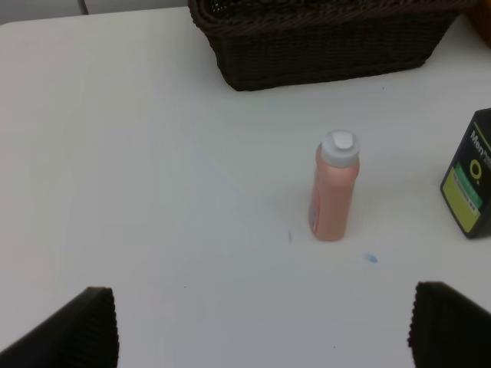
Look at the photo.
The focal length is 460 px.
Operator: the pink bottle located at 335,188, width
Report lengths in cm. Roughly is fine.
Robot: 3 centimetres
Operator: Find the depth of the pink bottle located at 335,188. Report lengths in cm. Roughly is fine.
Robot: 36 centimetres
